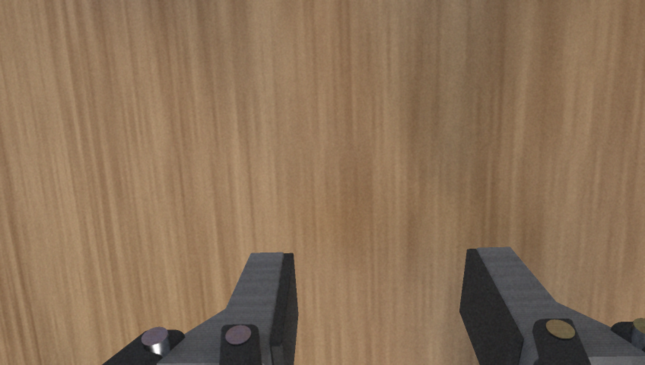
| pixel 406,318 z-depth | 14cm. |
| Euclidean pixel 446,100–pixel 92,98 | 11cm. |
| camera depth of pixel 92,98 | 14cm. |
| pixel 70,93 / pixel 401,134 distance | 11cm. |
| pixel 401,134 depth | 12cm. |
